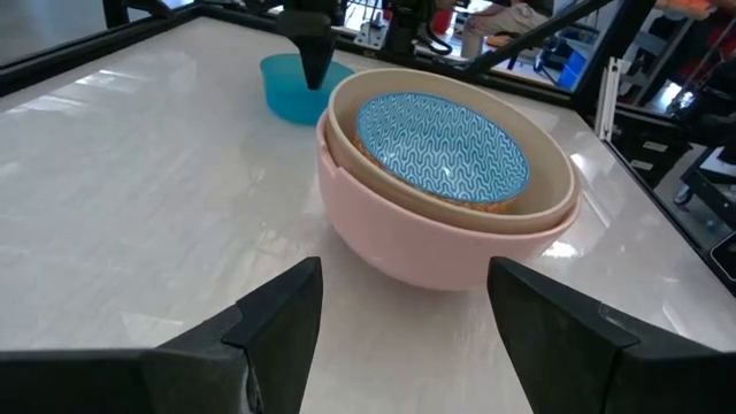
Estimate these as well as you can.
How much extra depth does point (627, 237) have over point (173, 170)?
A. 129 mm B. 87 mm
B
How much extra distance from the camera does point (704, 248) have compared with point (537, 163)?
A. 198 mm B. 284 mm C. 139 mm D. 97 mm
C
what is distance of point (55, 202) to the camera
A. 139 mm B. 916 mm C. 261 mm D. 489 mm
C
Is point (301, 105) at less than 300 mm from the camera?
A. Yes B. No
B
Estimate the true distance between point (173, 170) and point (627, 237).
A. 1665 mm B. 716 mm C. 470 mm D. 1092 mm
C
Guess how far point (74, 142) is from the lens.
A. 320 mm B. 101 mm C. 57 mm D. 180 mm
A
